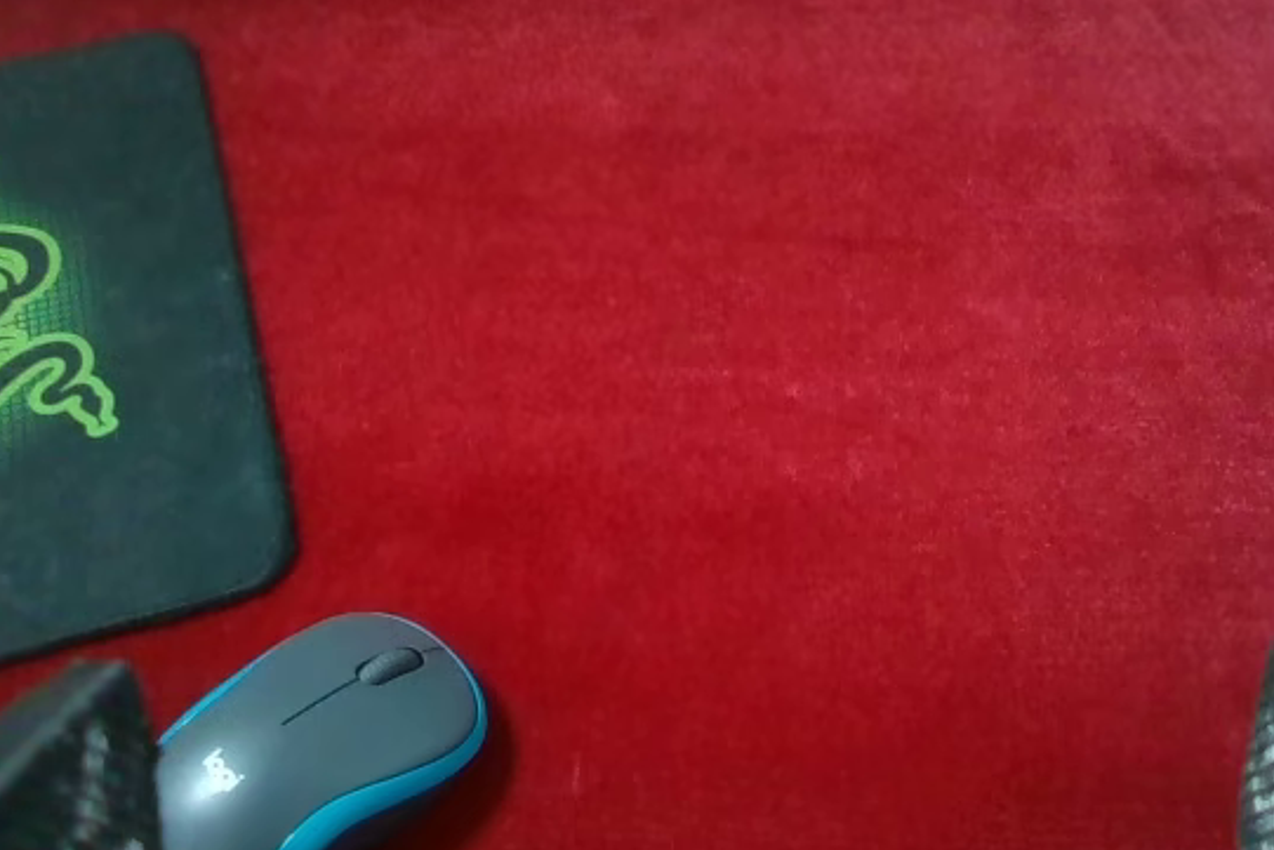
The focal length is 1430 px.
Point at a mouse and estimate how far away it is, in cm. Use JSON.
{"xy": [323, 764], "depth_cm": 34.7}
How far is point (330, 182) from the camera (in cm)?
52.7
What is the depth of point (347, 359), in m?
0.47
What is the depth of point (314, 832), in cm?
34.1
